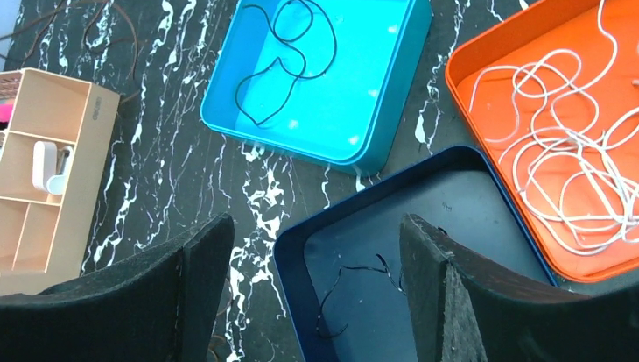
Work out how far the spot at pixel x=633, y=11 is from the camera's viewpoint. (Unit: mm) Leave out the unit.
279

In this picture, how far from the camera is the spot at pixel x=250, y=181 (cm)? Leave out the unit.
41.1

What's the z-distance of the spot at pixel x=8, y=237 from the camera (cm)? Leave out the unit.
47.6

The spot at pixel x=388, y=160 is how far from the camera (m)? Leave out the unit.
0.349

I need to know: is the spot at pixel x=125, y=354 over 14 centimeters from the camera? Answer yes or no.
No.

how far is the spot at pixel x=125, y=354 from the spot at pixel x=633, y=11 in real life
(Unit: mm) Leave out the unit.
383

